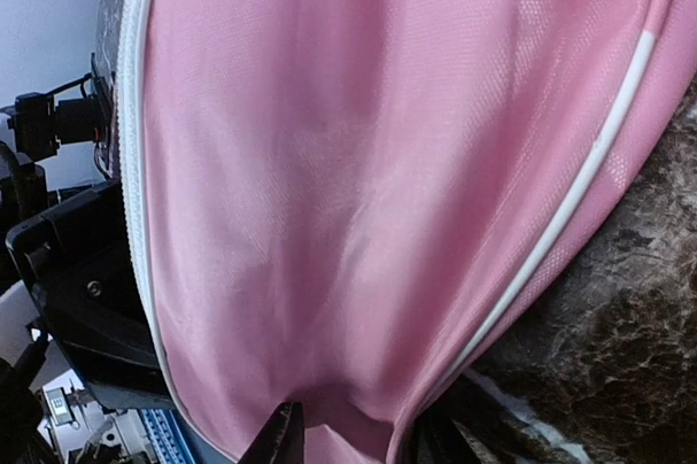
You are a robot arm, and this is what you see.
Query: What move in the plane normal to the approach direction makes the tool tip face the pink fabric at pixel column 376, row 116 head-on (cm)? Tell me briefly.
Result: Slide 0.3 cm right and 7.3 cm up.
